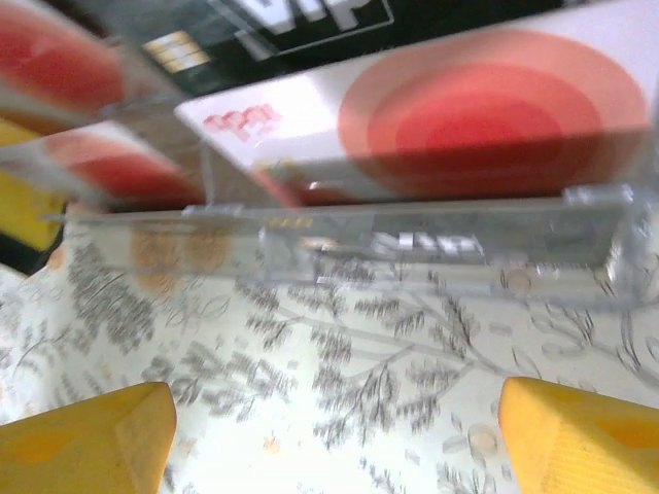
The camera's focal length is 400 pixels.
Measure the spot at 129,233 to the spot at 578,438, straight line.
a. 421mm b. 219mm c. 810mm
b

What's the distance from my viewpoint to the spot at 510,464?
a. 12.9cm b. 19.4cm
a

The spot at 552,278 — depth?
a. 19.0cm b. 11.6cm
b

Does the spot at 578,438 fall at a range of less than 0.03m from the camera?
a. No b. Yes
a

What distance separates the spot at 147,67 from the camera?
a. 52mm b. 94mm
b

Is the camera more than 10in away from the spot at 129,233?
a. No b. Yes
a

